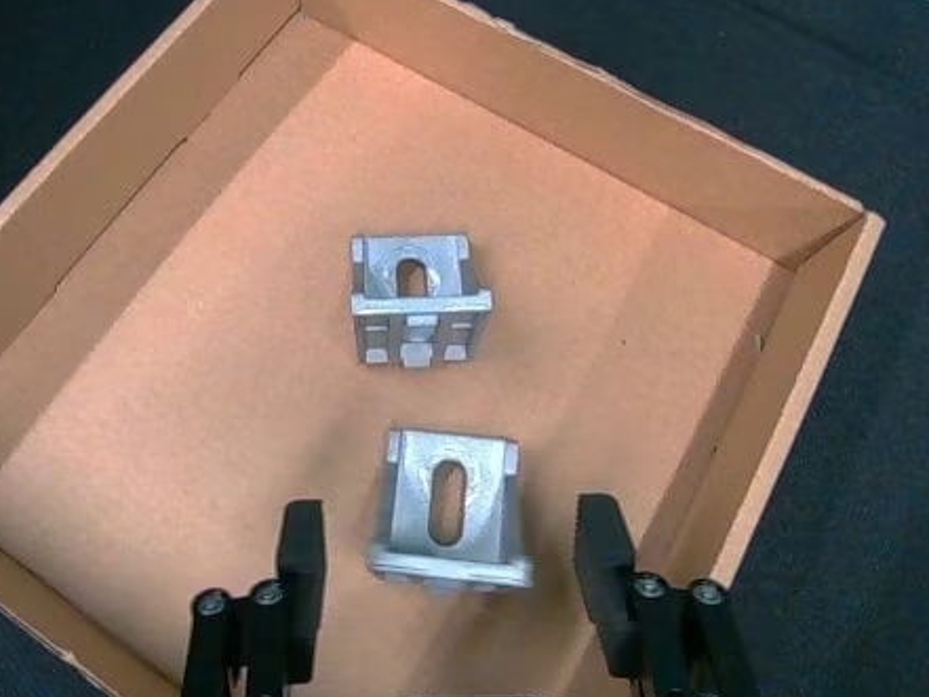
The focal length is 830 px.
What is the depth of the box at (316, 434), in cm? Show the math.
Physical span ≈ 20.3 cm
Edges: (115, 696), (596, 70)
Apparent span = √((596 - 115)² + (696 - 70)²) = 789 px
Distance = focal length · physical span / apparent span = 830 · 20.3 / 789 = 21.4 cm
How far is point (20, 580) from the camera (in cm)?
20.5
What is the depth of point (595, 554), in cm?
14.6
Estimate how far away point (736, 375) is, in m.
0.24
